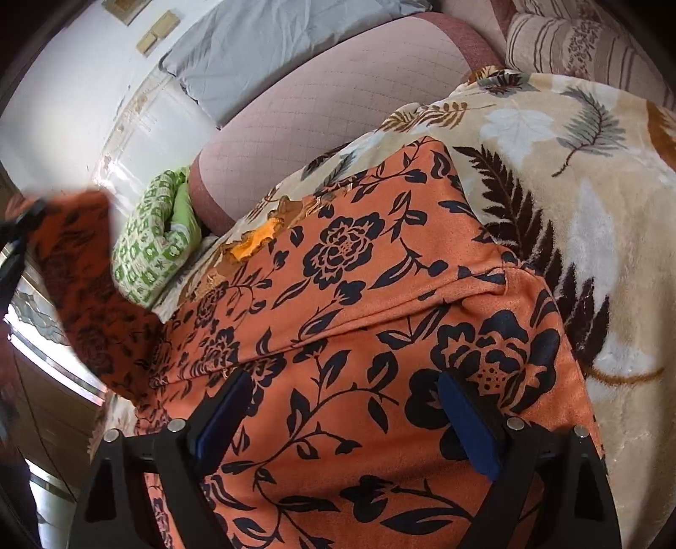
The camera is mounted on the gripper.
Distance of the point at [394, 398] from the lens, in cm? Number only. 11.4
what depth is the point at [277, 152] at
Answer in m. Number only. 0.451
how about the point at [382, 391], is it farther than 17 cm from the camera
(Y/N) N.
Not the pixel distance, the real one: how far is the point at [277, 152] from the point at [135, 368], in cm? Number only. 46.7
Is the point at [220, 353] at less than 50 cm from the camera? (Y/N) Y.
